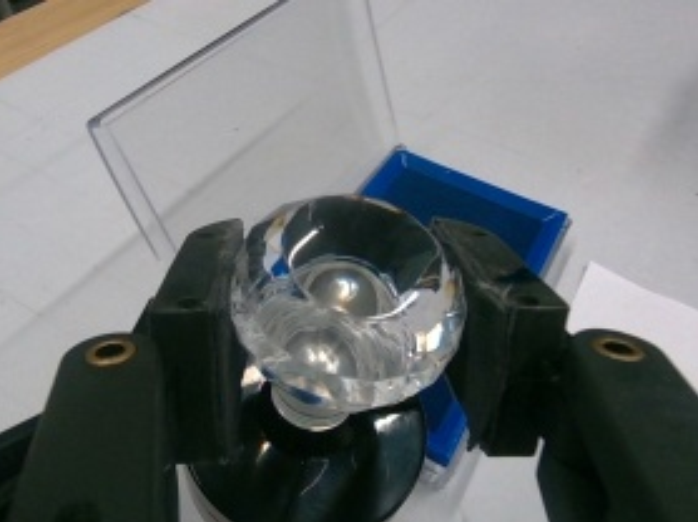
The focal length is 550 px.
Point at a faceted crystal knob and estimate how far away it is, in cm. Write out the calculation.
Pixel: (347, 294)
Opposite edges: (241, 342), (445, 263)
Size in the image = sqrt((445 - 241)**2 + (342 - 263)**2) = 219 px
Real size ~ 3.9 cm
Depth = focal length * real size / size in the image = 550 * 3.9 / 219 = 9.8 cm
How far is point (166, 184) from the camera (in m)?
0.16
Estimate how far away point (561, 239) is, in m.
0.23
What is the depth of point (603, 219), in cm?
25.7
